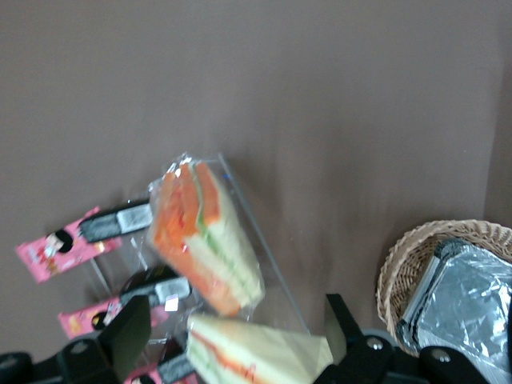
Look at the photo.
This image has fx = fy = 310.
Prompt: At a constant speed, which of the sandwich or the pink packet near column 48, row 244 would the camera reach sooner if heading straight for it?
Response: The sandwich

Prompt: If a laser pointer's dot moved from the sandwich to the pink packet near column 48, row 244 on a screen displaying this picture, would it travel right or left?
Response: Left

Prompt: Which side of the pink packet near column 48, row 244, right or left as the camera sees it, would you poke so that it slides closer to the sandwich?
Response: Left

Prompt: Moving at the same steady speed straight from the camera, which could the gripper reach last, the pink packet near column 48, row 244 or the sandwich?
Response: The pink packet

